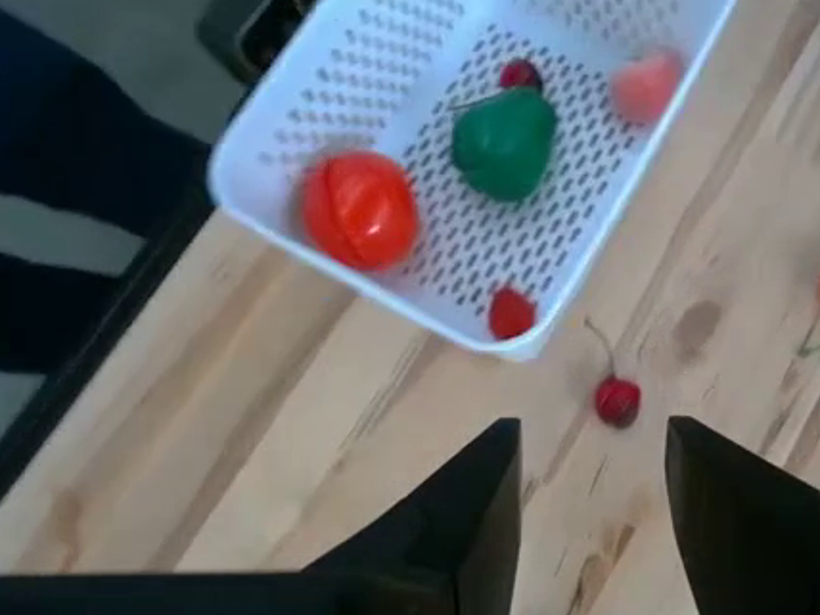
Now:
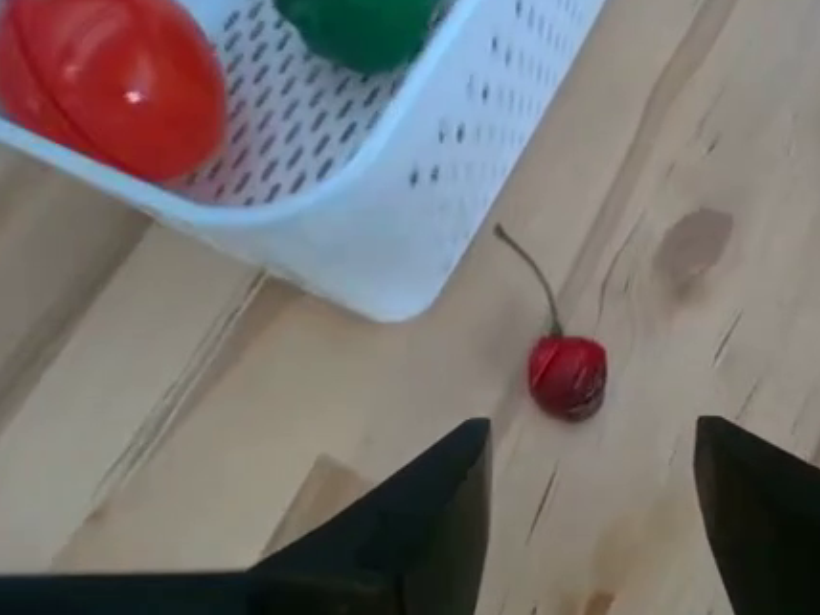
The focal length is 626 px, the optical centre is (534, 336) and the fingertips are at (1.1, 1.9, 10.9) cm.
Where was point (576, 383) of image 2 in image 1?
[623, 406]
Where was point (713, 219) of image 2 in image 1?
[711, 309]
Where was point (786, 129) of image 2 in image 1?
[760, 252]
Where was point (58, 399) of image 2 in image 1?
[310, 394]
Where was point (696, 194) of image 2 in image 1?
[701, 292]
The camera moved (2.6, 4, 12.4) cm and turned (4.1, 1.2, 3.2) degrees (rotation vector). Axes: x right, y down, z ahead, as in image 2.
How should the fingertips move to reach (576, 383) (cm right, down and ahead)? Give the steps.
In image 1: (623, 406)
Lens distortion: small
With the camera's turn undone = (623, 406) rotated by (-4.1, -1.2, -3.2) degrees = (616, 447)
Disparity in y = 447 − 383 = 64 px
Pixels from centre = 447 − 336 = 111 px
Depth = (focal length × move down − pixels from centre × move ahead) / disparity = (626 × 4 − 111 × 12.4) / 64 = (2504 − 1376.4) / 64 = 1127.6 / 64 = 17.6 cm
Right of the camera = (x − centre x) × depth / focal length = (576 − 534) × 17.6 / 626 = 1.2 cm
Down from the camera = (y − centre y) × depth / focal length = (383 − 336) × 17.6 / 626 = 1.3 cm
Offset = (right, down, depth) − fingertips = (1.2, 1.3, 17.6) − (1.1, 1.9, 10.9) = (0.1, -0.6, 6.7) cm
Between the fingers? no
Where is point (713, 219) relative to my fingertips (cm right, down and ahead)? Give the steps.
In image 1: (711, 309)
Lens distortion: small
With the camera's turn undone = (711, 309) rotated by (-4.1, -1.2, -3.2) degrees = (696, 344)
Disparity in y = 344 − 219 = 125 px
Pixels from centre = 344 − 336 = 8 px
Depth = (focal length × move down − pixels from centre × move ahead) / disparity = (626 × 4 − 8 × 12.4) / 125 = (2504 − 99.2) / 125 = 2404.8 / 125 = 19.2 cm
Right of the camera = (x − centre x) × depth / focal length = (713 − 534) × 19.2 / 626 = 5.5 cm
Down from the camera = (y − centre y) × depth / focal length = (219 − 336) × 19.2 / 626 = -3.6 cm
Offset = (right, down, depth) − fingertips = (5.5, -3.6, 19.2) − (1.1, 1.9, 10.9) = (4.4, -5.5, 8.3) cm
Between the fingers? no
